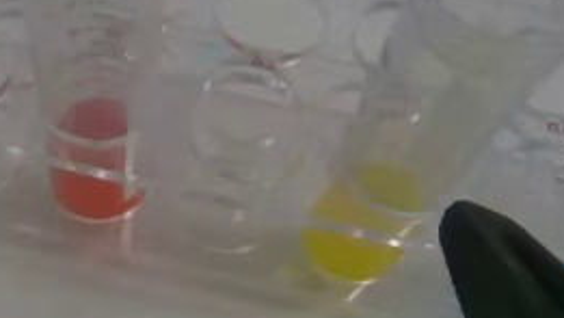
How far is the spot at 482,215 from where the picture was taken? [cm] Answer: 11.7 cm
what is distance of the spot at 323,269 to the camera
[cm] Answer: 20.4 cm
i need the depth for the spot at 46,273
[cm] Answer: 20.6 cm
The spot at 318,282 is how far from the camera? [cm] Answer: 22.6 cm
Estimate the distance between the camera and the spot at 210,275. [cm] Answer: 21.9 cm
